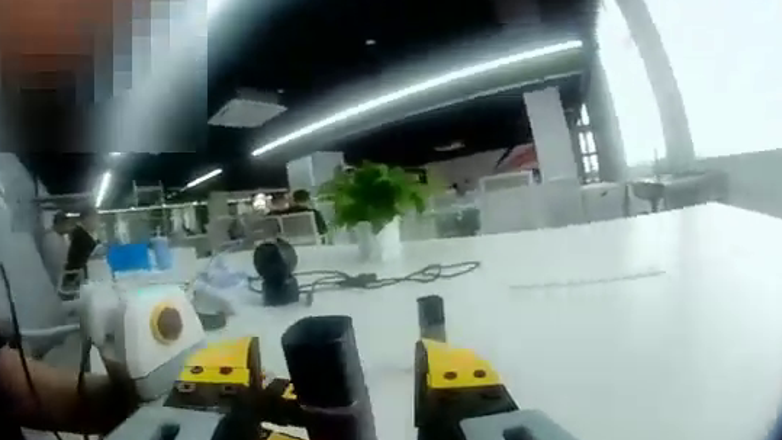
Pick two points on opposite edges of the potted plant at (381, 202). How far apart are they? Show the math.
True size ≈ 26.1 cm
Edges: (351, 228), (415, 174)
Apparent size = √((415 - 351)² + (228 - 174)²) = 84 px
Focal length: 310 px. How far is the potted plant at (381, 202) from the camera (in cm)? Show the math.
Distance = focal length × true size / apparent size = 310 × 26.1 / 84 = 96.3 cm
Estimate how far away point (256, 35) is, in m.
2.585
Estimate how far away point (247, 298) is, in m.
0.664
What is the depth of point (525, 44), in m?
3.007
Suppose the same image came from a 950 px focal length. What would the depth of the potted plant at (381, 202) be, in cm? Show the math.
Distance = focal length × true size / apparent size = 950 × 26.1 / 84 = 295.2 cm
